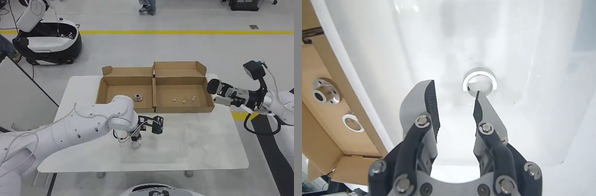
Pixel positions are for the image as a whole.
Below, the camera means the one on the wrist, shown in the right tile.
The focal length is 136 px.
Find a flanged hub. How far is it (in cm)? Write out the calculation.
Pixel: (326, 91)
Edges: (326, 103), (328, 78)
Size in pixels = sqrt((328 - 326)**2 + (103 - 78)**2) = 25 px
Actual size ~ 4.4 cm
Depth = focal length * actual size / size in pixels = 136 * 4.4 / 25 = 23.9 cm
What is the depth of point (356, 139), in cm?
32.1
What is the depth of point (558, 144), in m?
0.261
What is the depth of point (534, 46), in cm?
17.2
